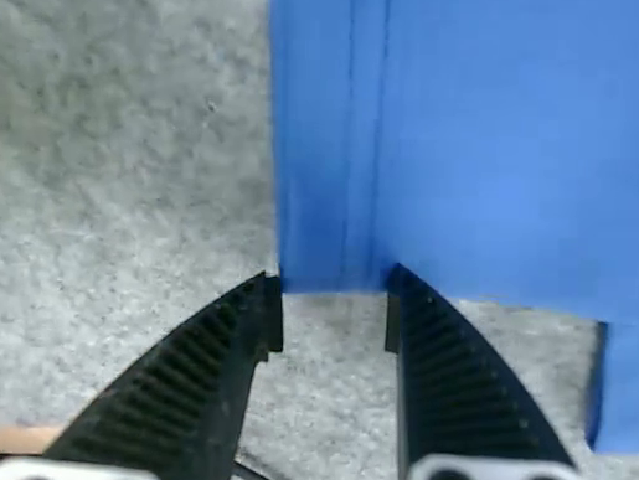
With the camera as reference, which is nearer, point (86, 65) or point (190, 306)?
point (86, 65)

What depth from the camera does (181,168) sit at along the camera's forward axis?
117 mm

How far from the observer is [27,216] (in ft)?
0.415

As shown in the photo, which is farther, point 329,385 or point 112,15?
point 329,385

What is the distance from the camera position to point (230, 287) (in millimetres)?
134

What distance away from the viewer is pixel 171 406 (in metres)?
0.093

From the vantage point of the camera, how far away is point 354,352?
0.144 m

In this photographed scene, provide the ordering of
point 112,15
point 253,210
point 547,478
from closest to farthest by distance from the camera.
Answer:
point 547,478 → point 112,15 → point 253,210

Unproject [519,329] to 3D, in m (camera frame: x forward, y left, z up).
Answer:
(0.135, -0.047, -0.021)

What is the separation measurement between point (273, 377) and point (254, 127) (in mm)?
72

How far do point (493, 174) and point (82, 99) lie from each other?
82 millimetres

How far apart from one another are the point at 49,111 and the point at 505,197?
0.094 m

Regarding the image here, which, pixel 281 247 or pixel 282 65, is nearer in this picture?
pixel 282 65

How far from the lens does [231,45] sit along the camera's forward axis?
102mm

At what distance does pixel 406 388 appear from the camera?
0.096 m

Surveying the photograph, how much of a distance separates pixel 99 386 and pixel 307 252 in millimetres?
78

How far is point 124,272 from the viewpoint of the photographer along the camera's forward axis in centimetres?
13.4

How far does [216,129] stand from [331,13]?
0.032 meters

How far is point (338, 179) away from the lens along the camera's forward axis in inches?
4.54

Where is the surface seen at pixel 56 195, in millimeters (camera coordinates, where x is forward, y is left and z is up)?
(123, 58, 10)

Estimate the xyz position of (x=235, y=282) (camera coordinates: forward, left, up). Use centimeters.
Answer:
(13.3, 2.0, -1.0)

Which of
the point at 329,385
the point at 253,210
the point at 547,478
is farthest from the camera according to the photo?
the point at 329,385
